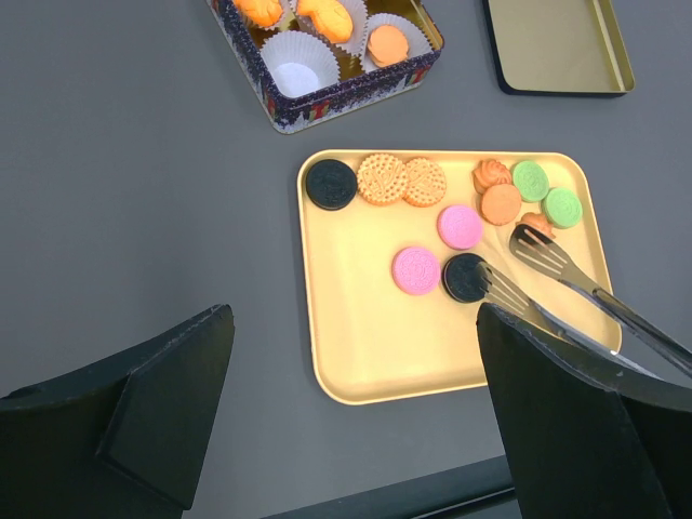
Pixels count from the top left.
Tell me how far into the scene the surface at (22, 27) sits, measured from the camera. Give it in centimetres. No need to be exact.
I'd say 35 cm.

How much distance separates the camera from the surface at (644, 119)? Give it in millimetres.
Approximately 501 mm.

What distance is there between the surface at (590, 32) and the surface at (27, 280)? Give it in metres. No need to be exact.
I'd say 0.64 m.

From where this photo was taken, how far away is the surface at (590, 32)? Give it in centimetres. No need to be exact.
Its depth is about 51 cm.

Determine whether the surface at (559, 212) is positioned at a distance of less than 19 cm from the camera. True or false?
false

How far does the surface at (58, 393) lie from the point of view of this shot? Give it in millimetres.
It's roughly 74 mm from the lens.

